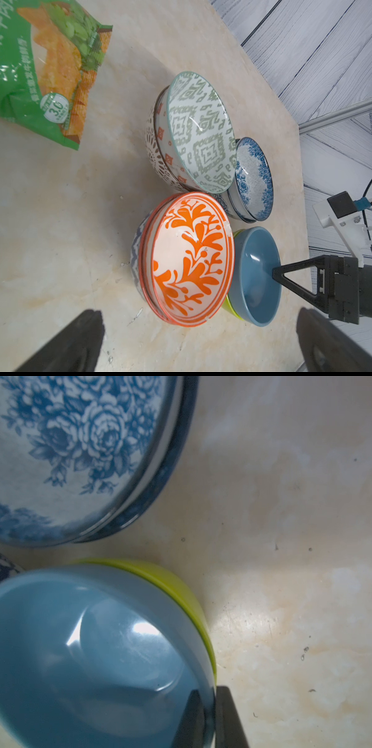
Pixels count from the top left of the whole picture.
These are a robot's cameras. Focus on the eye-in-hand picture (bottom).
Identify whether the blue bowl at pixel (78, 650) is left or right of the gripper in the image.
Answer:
left
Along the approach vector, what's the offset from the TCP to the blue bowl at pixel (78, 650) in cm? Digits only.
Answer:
3.0
